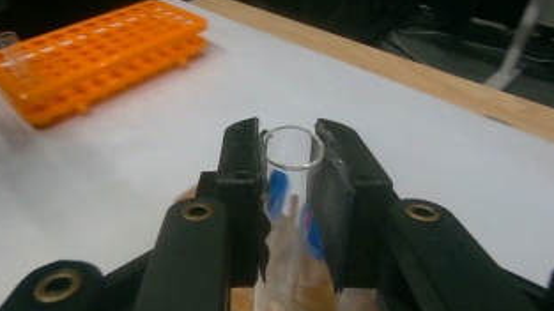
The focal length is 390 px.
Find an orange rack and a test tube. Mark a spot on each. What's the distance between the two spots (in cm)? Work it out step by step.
Orange rack: pixel (89, 59), depth ≈ 42.0 cm
Test tube: pixel (294, 149), depth ≈ 9.5 cm
Gap across the image ≈ 20.4 cm
Depth gap = 42.0 − 9.5 = 32.5 cm
Straight-line distance = √(gap across the image² + depth gap²) = √(20.4² + 32.5²) = 38.4 cm
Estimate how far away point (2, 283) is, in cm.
26.4
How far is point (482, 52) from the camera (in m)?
1.789
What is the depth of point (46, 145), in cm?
37.8
